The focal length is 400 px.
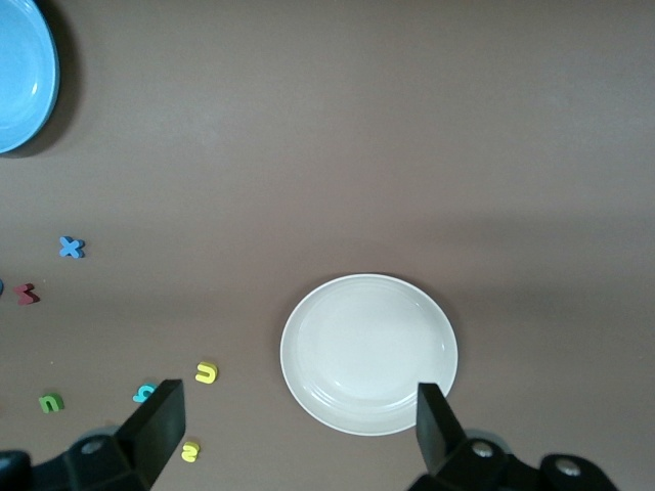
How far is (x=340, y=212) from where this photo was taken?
43.8cm

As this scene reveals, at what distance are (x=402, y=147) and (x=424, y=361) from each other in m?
0.243

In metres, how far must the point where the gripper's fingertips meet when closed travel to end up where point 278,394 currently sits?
0.358

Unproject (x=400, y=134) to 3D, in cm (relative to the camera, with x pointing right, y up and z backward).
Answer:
(7.4, 11.8, -41.5)

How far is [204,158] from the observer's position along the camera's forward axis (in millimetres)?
440

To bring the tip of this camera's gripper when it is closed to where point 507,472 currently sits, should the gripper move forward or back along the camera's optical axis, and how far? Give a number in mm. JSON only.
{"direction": "back", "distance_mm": 65}

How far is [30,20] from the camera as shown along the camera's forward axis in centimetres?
41.4

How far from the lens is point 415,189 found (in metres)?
0.425

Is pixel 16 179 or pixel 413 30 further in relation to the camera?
pixel 16 179

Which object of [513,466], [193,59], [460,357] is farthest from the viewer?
[460,357]

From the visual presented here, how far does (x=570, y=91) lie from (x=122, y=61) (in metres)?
0.469

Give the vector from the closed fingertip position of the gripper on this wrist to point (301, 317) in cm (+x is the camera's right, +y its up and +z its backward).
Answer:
(-2.2, -2.1, -29.0)

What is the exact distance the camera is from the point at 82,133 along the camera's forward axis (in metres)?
0.448

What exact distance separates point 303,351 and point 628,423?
389mm

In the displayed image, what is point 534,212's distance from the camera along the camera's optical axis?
41.8cm

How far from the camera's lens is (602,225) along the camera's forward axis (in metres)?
0.414

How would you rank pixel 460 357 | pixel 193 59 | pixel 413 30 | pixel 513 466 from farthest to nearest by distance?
pixel 460 357
pixel 193 59
pixel 413 30
pixel 513 466

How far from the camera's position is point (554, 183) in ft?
1.347

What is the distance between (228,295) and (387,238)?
0.199m

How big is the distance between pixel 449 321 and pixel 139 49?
1.492ft

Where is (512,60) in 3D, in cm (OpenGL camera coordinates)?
(18.1, 18.5, -39.0)

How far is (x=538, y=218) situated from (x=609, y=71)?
155 millimetres

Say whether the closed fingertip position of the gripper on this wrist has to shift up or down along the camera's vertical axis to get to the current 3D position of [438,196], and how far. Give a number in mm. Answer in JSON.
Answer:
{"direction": "up", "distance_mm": 114}

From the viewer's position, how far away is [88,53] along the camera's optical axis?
16.89 inches

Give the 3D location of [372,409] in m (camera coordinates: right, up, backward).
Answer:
(0.051, -0.197, -0.477)

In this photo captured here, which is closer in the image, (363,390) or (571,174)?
(571,174)

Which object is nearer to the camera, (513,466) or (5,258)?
(513,466)
